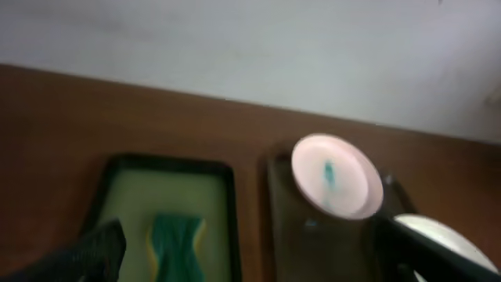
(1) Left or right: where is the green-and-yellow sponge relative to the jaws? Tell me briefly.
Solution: From what I can see, left.
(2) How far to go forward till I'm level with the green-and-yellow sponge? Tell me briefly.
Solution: The green-and-yellow sponge is 171 millimeters ahead.
